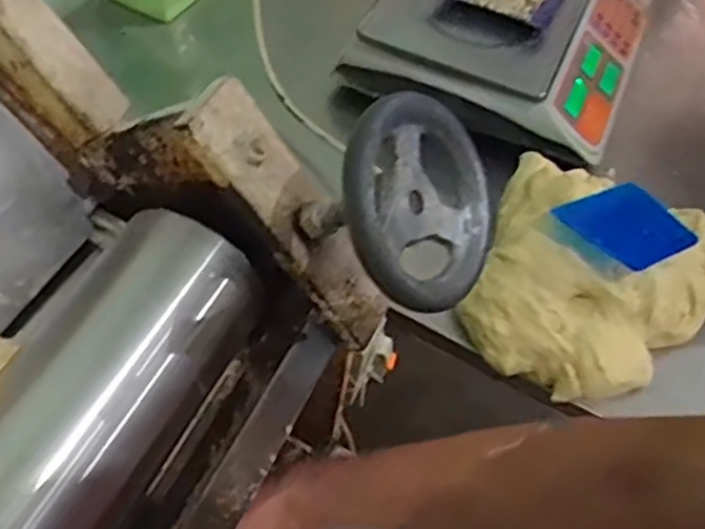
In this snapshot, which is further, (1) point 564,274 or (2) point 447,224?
(1) point 564,274

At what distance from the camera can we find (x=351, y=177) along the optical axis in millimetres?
386

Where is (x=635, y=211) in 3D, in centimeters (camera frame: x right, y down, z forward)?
(28.3, -5.4, 75.3)

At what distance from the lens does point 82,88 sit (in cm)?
48.8

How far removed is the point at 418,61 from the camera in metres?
0.849

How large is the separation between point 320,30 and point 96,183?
19.60 inches

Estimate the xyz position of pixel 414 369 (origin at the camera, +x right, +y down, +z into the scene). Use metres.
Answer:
(0.067, 0.113, 0.825)

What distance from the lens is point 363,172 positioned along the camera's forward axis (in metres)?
0.388

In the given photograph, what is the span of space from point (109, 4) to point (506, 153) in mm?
576

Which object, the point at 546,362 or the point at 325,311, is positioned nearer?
the point at 325,311

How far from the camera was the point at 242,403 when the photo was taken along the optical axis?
570mm

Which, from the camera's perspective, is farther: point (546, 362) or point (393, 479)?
point (546, 362)

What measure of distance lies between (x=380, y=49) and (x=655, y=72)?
0.453m

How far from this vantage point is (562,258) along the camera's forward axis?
72.6 cm

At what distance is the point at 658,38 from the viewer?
1.037 m

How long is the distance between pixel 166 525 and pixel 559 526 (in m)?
0.256

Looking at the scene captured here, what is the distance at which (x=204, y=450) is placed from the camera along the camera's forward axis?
21.18 inches

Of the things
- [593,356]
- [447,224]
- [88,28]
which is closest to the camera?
[447,224]

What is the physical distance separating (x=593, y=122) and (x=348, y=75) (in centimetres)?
29.9

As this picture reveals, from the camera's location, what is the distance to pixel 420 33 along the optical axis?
2.761ft

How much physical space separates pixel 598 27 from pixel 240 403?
2.197ft

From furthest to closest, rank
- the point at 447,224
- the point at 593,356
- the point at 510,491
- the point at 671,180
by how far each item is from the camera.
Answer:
the point at 671,180 → the point at 593,356 → the point at 510,491 → the point at 447,224

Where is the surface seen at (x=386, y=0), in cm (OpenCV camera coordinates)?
(3.9, -30.3, 84.4)
